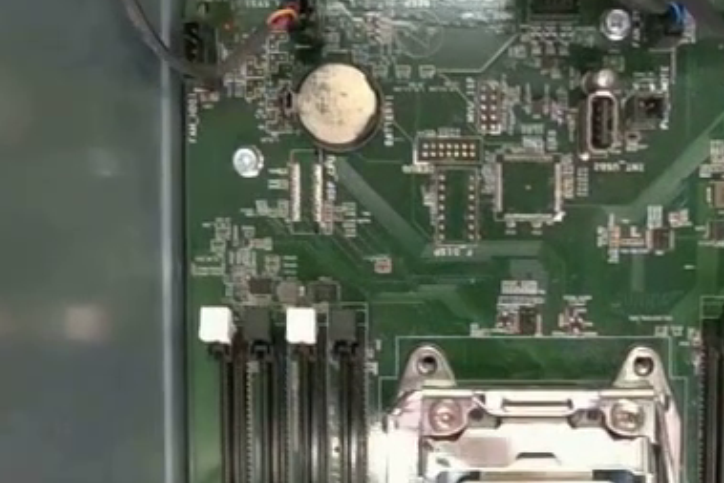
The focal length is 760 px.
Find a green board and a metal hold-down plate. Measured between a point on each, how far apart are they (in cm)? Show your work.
Green board: pixel (514, 224), depth ≈ 19.8 cm
Metal hold-down plate: pixel (577, 449), depth ≈ 19.3 cm
Offset across the image ≈ 6.0 cm
Depth offset = 19.8 - 19.3 = 0.5 cm
Distance = sqrt(offset across the image^2 + depth offset^2) = sqrt(6.0^2 + 0.5^2) = 6.0 cm
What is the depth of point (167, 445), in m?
0.192
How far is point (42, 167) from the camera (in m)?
0.136
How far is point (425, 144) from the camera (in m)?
0.197
